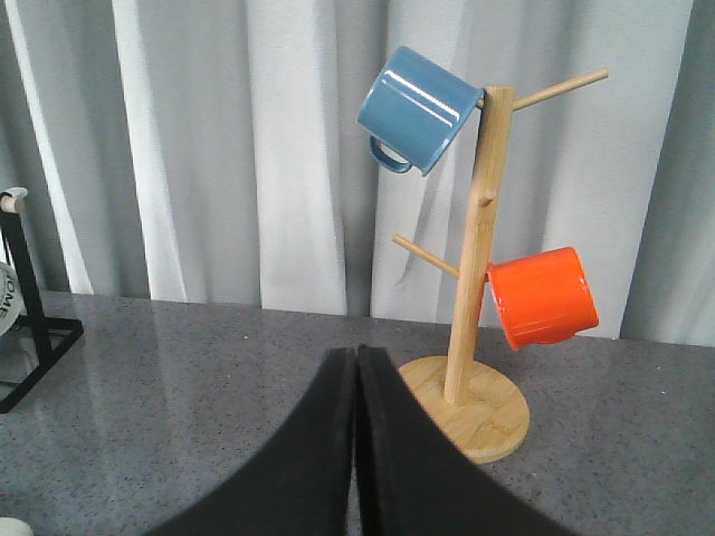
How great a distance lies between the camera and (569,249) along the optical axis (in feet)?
1.420

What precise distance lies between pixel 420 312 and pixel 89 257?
398 mm

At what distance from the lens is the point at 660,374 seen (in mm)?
563

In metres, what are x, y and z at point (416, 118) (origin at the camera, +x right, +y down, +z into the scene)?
(0.043, -0.093, 0.377)

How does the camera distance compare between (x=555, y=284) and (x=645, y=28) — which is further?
(x=645, y=28)

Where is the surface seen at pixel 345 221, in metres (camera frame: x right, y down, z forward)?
(-0.009, -0.038, 0.622)

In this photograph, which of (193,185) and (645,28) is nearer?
(645,28)

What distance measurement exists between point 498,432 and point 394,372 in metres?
0.404

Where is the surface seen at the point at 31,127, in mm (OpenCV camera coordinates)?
(-359, -142, 620)

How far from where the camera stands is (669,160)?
539 mm

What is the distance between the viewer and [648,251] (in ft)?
1.915

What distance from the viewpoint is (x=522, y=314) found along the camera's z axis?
0.417m

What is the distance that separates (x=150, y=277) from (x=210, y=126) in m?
0.200

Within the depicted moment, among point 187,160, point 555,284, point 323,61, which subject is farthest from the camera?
point 187,160

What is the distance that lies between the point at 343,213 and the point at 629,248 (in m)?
0.297

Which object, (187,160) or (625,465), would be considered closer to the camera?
(625,465)

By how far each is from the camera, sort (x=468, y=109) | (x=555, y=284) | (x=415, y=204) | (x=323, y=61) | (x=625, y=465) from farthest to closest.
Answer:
1. (x=415, y=204)
2. (x=323, y=61)
3. (x=625, y=465)
4. (x=555, y=284)
5. (x=468, y=109)

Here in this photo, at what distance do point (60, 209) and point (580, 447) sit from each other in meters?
0.586

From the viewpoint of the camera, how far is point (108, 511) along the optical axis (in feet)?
1.313

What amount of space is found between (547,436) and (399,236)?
21.8 centimetres

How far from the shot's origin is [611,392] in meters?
0.535

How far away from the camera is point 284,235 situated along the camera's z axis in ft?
2.034

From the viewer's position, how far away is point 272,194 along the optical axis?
1.972ft
